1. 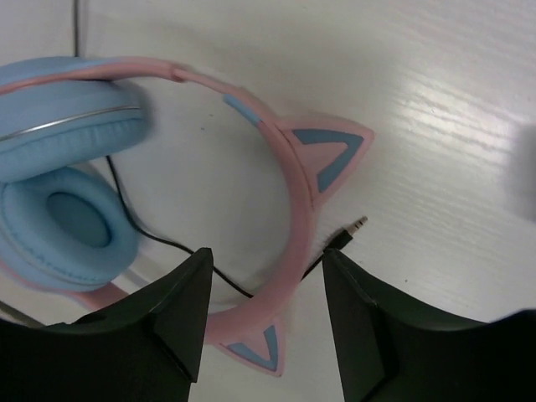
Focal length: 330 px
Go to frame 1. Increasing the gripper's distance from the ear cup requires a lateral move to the right.
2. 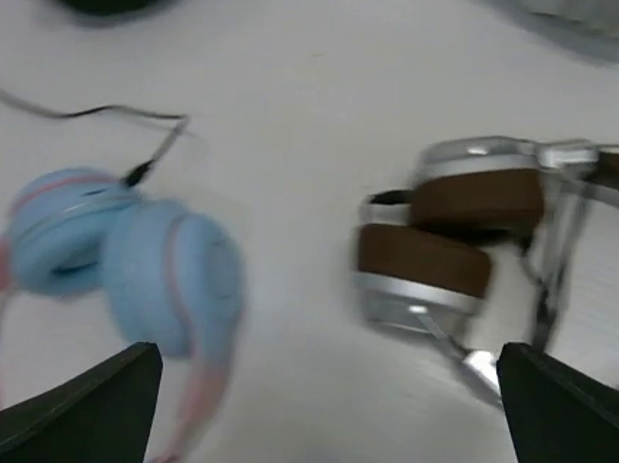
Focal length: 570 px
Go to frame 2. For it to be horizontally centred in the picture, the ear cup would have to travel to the left.
